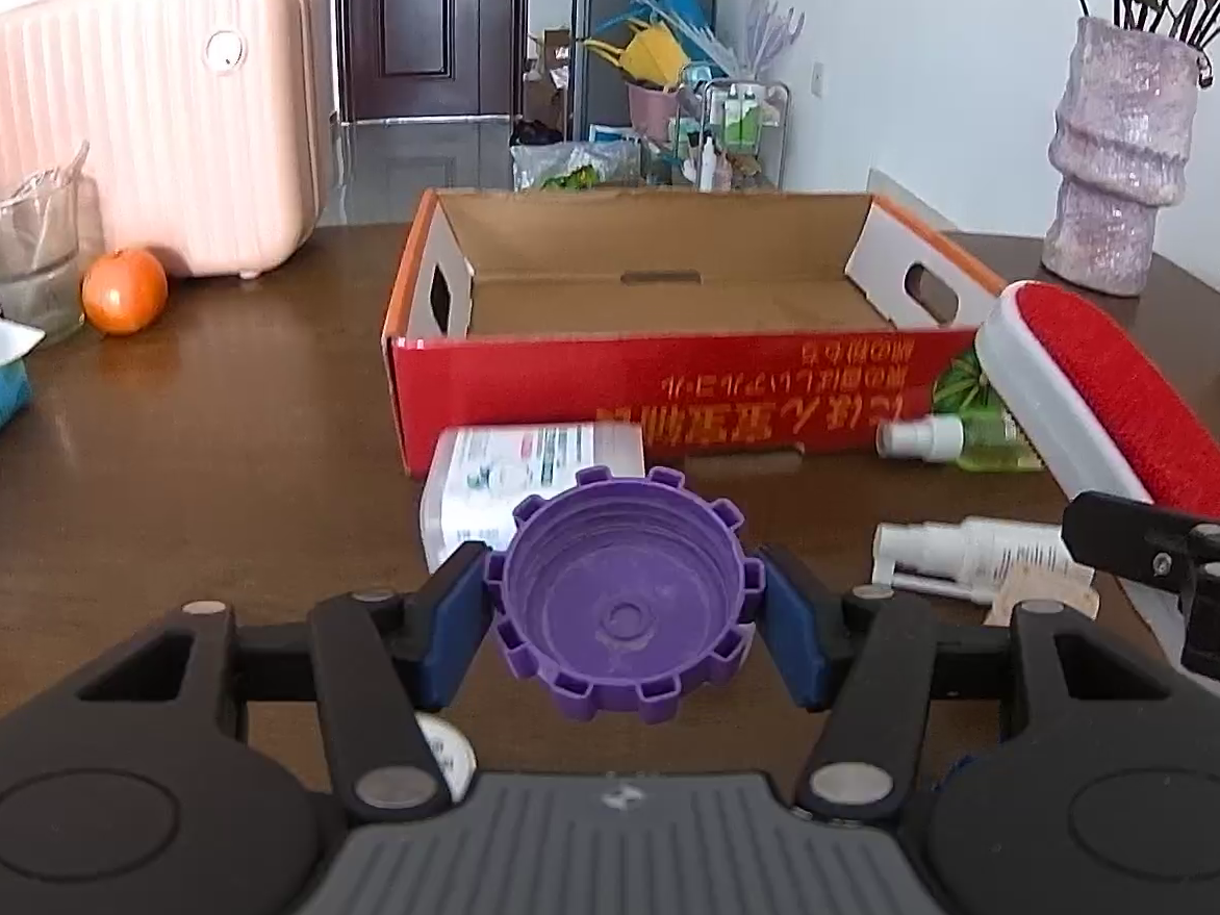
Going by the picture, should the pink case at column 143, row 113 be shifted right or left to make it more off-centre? left
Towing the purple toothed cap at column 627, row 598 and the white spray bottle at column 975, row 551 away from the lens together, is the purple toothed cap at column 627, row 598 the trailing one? yes
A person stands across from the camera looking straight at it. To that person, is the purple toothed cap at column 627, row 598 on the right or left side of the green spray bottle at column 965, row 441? right
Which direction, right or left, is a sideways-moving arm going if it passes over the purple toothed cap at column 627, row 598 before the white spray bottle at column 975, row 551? right
